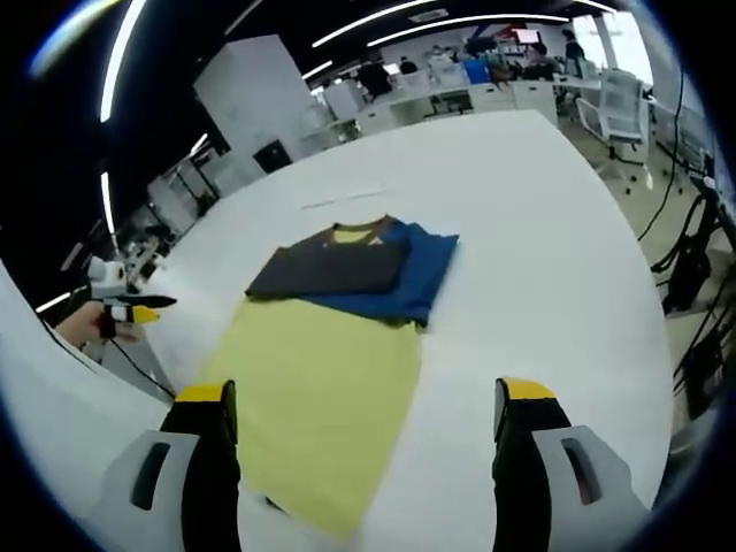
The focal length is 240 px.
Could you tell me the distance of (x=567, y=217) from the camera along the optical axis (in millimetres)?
255

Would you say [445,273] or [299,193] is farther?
[299,193]

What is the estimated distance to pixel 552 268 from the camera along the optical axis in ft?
0.73

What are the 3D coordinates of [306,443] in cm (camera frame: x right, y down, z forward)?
(-6.1, 17.5, 20.7)

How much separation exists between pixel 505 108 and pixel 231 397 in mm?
2375

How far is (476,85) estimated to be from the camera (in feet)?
4.67

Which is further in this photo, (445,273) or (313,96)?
(313,96)

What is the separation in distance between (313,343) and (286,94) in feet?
11.79

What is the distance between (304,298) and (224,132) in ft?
12.06

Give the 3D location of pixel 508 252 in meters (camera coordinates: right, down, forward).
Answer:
(0.182, -0.030, 0.268)

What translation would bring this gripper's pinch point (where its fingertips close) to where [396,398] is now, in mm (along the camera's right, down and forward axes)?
(19, 61, 83)

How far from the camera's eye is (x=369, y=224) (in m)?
0.43

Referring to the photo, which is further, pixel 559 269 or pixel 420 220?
pixel 420 220

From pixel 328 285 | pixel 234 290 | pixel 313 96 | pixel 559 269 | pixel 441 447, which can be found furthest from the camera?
pixel 313 96

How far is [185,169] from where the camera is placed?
4038mm

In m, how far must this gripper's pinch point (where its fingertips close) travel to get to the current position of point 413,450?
0.11

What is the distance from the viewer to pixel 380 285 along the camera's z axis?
1.035ft

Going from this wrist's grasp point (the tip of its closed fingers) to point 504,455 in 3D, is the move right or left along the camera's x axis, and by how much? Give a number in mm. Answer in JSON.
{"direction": "right", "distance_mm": 37}

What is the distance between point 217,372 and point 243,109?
3.52 metres

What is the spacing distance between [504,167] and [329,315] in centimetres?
44.0

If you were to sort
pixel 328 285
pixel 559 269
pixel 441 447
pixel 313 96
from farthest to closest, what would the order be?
1. pixel 313 96
2. pixel 328 285
3. pixel 559 269
4. pixel 441 447

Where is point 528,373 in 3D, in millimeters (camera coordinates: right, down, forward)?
(146, 86, 170)

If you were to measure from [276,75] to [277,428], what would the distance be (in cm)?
386.3

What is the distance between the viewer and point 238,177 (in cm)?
214.8

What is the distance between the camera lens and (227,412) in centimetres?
7.8

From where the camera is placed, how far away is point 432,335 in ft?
0.80

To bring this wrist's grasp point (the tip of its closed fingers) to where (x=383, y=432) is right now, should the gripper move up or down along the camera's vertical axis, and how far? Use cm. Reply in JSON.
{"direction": "down", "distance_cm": 8.8}
